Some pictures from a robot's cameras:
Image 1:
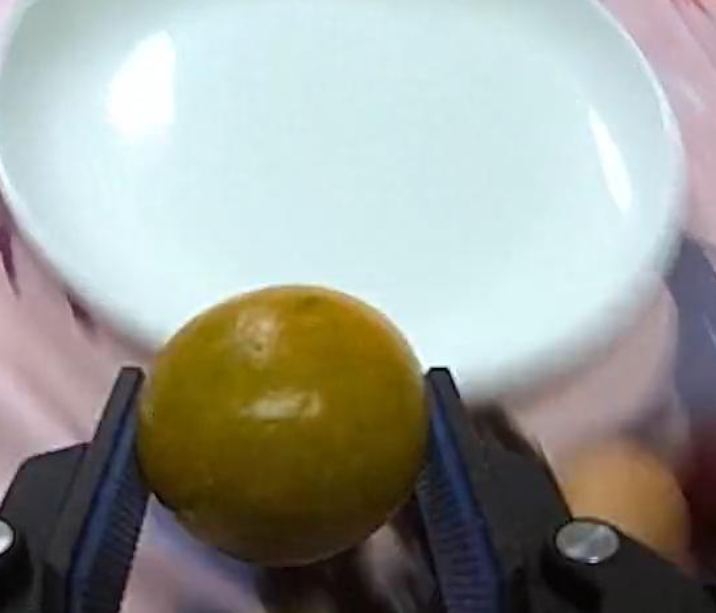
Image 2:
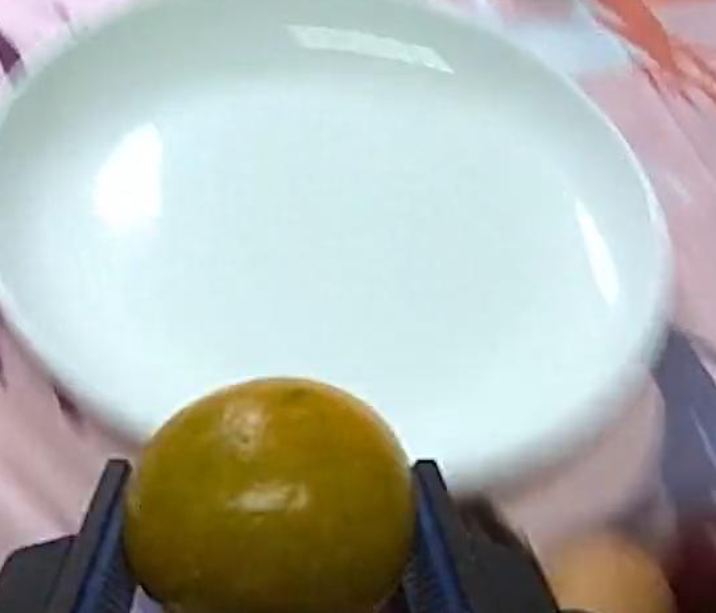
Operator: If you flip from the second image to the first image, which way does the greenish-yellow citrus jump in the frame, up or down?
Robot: Up
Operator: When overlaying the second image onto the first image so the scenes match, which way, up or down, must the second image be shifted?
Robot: Up
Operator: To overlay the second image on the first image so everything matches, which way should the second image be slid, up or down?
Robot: Up
